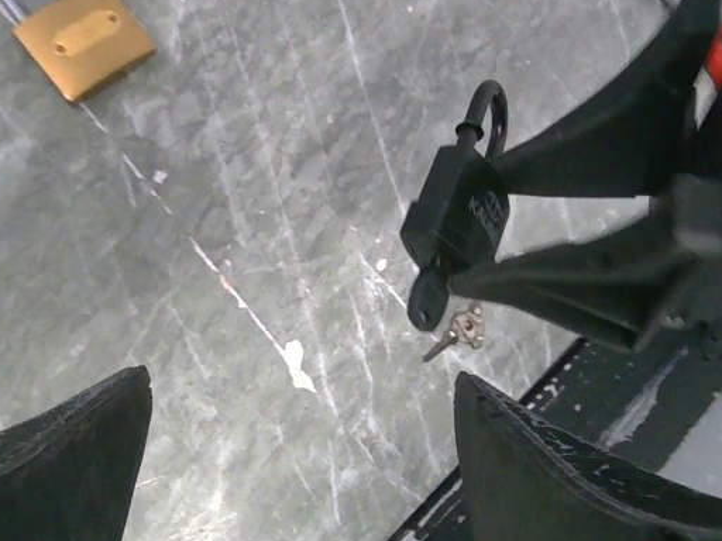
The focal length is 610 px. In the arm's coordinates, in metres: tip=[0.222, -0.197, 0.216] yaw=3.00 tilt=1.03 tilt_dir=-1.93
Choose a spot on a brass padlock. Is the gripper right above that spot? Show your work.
Brass padlock: at (85, 37)
Going straight down, the gripper lands at: (190, 378)
Error right in the picture: about -0.063 m
Error up in the picture: about 0.176 m
Picture right, in the arm's axes = (cos(yaw), sin(yaw)) = (cos(3.00), sin(3.00)) = (-0.990, 0.141)
Picture up, in the arm's axes = (-sin(yaw), cos(yaw)) = (-0.141, -0.990)
Move = error right * picture right + error up * picture up = -0.063 * (-0.990, 0.141) + 0.176 * (-0.141, -0.990) = (0.038, -0.183) m
Goal = tip + move = (0.222, -0.197) + (0.038, -0.183) = (0.260, -0.380) m
Distance to move = sqrt(0.038^2 + (-0.183)^2) = 0.187 m
Lined up (within 0.02 m)? 0.187 >= 0.02, so no
